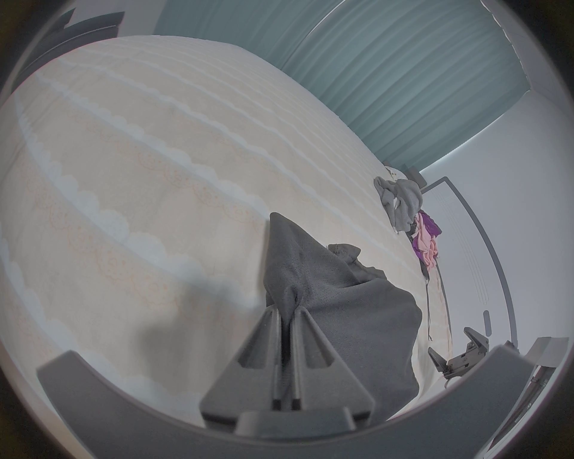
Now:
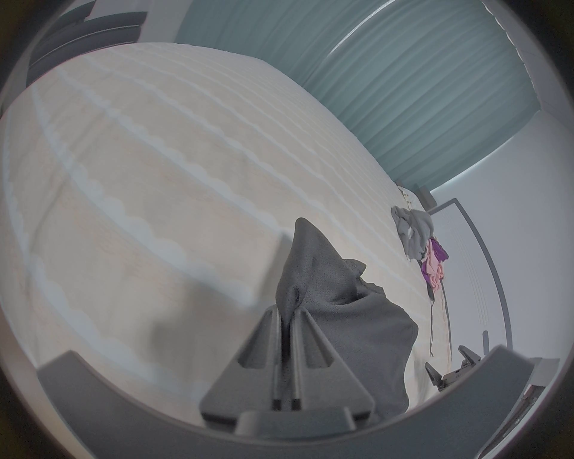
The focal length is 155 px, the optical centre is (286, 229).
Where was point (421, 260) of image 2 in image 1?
[411, 234]
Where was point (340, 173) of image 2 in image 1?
[305, 133]
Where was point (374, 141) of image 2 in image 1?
[358, 122]
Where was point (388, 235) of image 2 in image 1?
[369, 202]
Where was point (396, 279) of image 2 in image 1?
[380, 248]
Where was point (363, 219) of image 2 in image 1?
[331, 177]
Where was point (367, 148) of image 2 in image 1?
[351, 129]
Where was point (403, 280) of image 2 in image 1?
[390, 252]
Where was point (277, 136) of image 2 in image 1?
[224, 94]
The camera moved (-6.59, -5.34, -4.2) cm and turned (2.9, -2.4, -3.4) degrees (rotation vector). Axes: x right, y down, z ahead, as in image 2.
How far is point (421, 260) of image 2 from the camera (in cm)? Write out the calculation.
Same point in image 1: (411, 234)
Lens distortion: too large to triangulate
Estimated depth ≈ 54.8 cm
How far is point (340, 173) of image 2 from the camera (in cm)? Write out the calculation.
Same point in image 1: (305, 133)
Lens distortion: too large to triangulate
Estimated depth ≈ 35.0 cm
